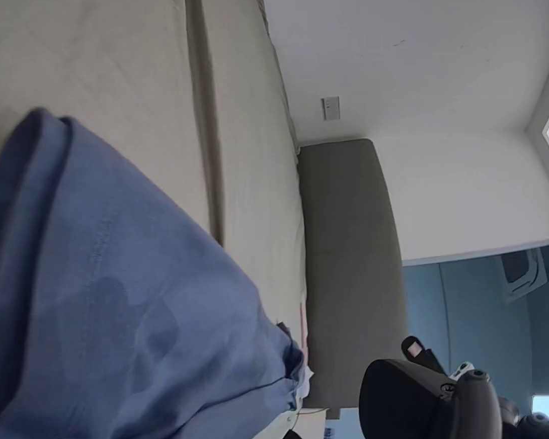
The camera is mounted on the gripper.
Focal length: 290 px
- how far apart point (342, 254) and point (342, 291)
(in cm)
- Around 18.9 cm.
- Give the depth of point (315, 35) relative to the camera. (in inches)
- Around 47.3 in.
